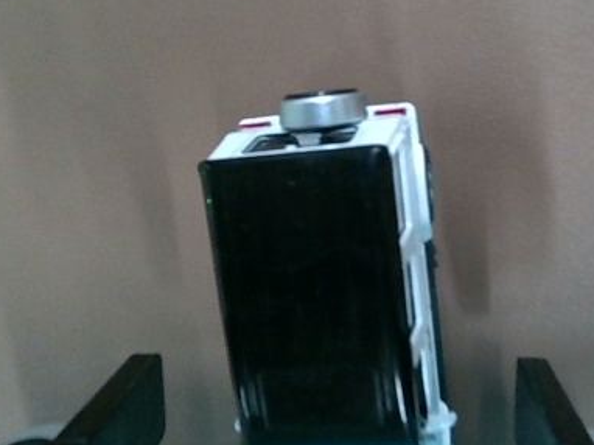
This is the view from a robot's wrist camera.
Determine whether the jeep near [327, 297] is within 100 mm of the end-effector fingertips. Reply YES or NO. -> YES
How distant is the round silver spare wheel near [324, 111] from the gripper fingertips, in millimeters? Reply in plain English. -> The Euclidean distance from the gripper fingertips to the round silver spare wheel near [324, 111] is 79 mm.
